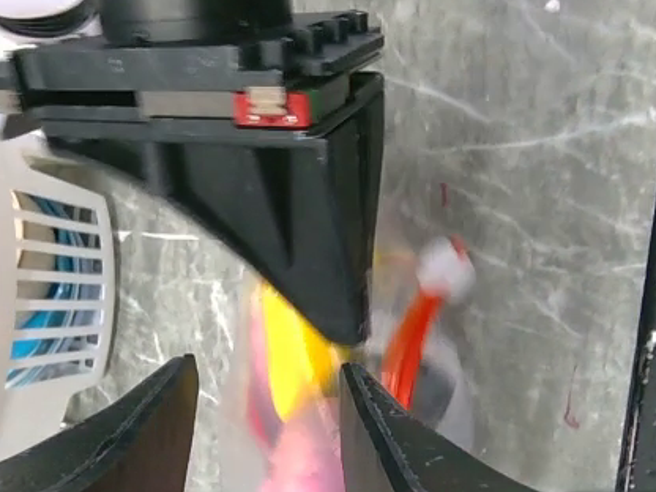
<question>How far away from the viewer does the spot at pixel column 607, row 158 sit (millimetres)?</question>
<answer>I'd estimate 401 mm.</answer>
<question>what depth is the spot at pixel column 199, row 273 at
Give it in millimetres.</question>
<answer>It's roughly 516 mm from the lens.</answer>
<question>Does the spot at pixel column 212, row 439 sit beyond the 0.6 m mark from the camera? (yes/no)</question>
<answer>No.</answer>
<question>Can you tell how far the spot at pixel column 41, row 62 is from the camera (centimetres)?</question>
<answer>Estimated at 17.1 cm.</answer>
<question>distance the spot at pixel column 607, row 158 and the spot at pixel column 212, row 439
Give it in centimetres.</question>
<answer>Estimated: 36.0 cm.</answer>
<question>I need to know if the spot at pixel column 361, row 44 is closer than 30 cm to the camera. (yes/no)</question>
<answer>Yes.</answer>
